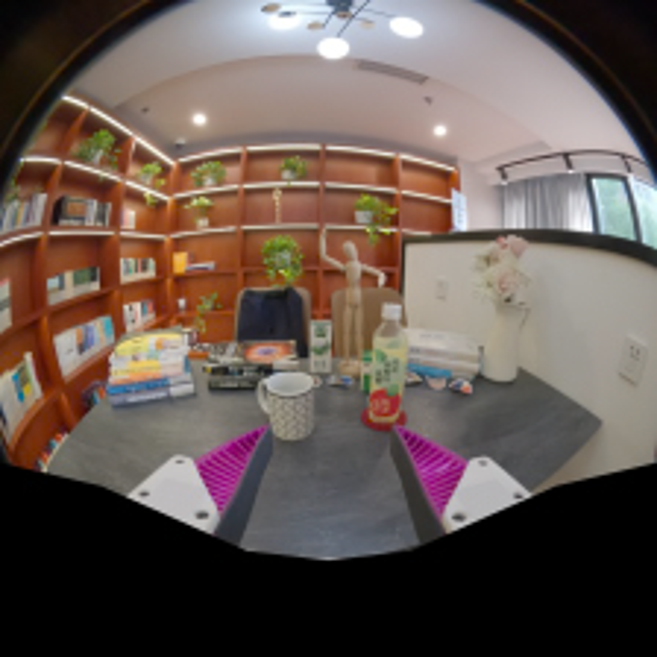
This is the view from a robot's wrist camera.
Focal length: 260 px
Behind the grey table located at column 329, row 494, at a greater camera distance, sits the spot at column 435, row 256, by 862 mm.
Relative to the camera, the spot at column 394, row 162 is deeper than the spot at column 218, row 385 by 1701 mm.
The distance separating the spot at column 382, row 186 and the grey table located at column 329, row 494 is roughly 2614 mm.
The spot at column 142, row 212 lies at roughly 1842 mm from the camera.
By my estimate, the spot at column 195, row 382 is 565 mm from the camera.
The z-distance from the camera to the spot at column 382, row 186 is 2257 mm.
